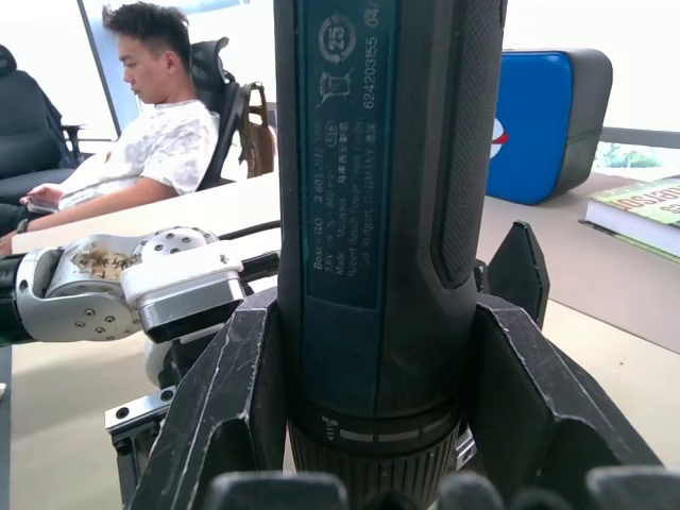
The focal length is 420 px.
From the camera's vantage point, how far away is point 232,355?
0.07 metres

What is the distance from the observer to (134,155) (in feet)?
4.07

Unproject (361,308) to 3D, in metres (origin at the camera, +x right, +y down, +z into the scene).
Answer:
(0.003, 0.009, 0.066)

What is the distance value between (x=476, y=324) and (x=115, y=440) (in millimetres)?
158

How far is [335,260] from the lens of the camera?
0.213 feet

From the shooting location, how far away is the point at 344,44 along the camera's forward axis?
0.189 feet

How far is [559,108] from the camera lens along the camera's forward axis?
0.49 metres

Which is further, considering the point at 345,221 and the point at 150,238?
the point at 150,238

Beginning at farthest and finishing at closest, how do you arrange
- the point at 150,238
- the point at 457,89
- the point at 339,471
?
1. the point at 150,238
2. the point at 339,471
3. the point at 457,89

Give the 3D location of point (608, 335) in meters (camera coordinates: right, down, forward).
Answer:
(0.201, 0.063, 0.310)

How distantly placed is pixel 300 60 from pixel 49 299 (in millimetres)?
240

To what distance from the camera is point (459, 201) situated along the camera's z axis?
63 millimetres

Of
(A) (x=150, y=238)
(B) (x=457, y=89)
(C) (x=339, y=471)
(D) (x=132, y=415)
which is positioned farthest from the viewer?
(A) (x=150, y=238)

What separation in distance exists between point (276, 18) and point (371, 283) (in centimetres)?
4.2

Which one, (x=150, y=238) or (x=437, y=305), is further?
(x=150, y=238)

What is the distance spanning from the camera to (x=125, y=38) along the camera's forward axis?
3.949ft

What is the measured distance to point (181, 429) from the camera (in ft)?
0.18

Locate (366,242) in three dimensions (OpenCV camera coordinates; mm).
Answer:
(4, -1, 63)

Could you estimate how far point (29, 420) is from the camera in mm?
273

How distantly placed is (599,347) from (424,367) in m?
0.29

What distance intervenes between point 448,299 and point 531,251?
0.13m

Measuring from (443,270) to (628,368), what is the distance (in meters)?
0.29

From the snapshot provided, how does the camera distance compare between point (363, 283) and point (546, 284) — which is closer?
point (363, 283)
